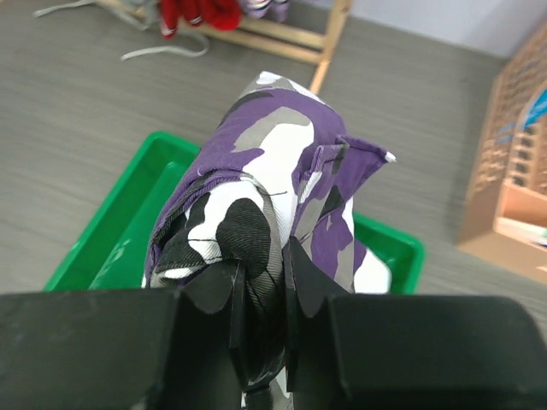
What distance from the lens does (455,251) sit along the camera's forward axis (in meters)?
0.445

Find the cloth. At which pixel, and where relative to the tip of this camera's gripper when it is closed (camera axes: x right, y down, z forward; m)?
(265, 162), offset (-0.001, -0.033, -0.025)

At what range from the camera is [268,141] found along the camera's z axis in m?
0.136

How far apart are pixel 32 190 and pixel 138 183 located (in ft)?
0.548

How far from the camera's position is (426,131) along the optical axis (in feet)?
1.678

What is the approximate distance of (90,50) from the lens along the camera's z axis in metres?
0.557

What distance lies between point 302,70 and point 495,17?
12.07 inches

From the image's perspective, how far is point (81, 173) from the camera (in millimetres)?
476

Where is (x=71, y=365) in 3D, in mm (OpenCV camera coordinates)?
(-19, 15, 30)

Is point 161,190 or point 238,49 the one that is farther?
point 238,49

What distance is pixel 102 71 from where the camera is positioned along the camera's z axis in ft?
1.777

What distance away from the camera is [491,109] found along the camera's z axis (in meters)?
0.522

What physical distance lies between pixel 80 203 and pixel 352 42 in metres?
0.502

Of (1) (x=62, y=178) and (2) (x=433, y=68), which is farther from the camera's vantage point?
(2) (x=433, y=68)

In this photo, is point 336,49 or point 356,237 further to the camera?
point 336,49

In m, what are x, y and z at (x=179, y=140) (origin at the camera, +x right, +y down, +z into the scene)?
(-0.122, -0.082, 0.428)

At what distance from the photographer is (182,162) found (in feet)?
1.535

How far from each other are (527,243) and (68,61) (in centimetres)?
70.6
